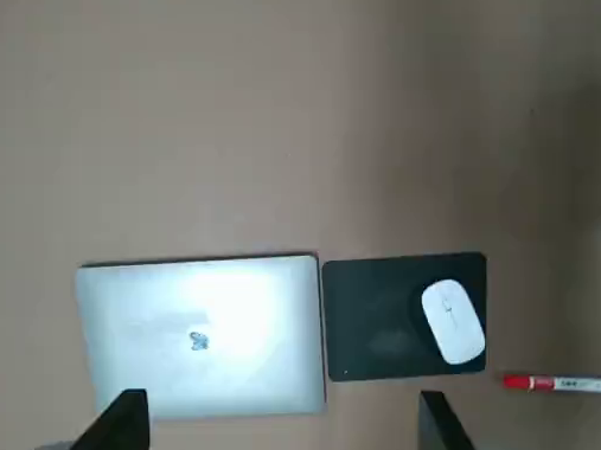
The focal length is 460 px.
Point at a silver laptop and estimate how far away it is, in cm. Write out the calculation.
Location: (218, 336)
Edge pixels: (87, 344), (320, 333)
Apparent size = sqrt((320 - 87)**2 + (344 - 333)**2) = 233 px
Real size ~ 30.2 cm
Depth = focal length * real size / apparent size = 460 * 30.2 / 233 = 59.6 cm
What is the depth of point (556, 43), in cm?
53.5
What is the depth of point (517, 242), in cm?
57.7
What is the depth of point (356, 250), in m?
0.578
